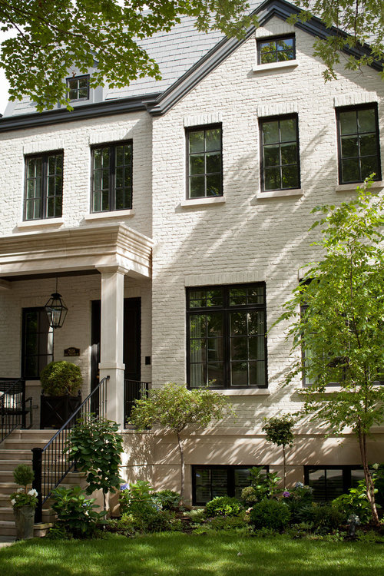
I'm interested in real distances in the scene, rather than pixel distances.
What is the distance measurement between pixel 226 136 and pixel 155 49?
11.6 ft

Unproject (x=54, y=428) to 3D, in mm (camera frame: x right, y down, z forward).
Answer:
(-2506, 2548, 11680)

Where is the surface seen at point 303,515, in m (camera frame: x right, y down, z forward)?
(1.58, 3.21, 9.07)

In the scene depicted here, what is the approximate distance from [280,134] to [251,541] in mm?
7413

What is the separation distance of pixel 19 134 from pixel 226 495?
8884 mm

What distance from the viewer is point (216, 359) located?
1183cm

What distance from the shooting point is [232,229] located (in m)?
12.0

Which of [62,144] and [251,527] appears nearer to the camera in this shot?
[251,527]

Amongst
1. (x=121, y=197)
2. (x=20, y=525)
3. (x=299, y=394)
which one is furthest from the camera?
(x=121, y=197)

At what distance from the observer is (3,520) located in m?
9.23

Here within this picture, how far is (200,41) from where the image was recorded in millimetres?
13984

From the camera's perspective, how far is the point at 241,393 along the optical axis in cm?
1130

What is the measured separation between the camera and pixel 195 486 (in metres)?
11.5

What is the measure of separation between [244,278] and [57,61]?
4.84 meters

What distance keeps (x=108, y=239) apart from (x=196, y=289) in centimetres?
206

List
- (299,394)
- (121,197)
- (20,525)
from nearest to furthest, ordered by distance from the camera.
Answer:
(20,525) → (299,394) → (121,197)

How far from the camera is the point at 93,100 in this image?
46.0ft

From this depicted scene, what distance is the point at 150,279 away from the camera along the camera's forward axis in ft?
41.4

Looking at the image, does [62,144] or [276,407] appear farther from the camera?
[62,144]

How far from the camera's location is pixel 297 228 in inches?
457

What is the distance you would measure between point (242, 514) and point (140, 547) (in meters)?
2.16

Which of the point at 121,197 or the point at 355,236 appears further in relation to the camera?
the point at 121,197

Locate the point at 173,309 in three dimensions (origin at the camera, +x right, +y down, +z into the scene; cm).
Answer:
(-35, 41, 1206)
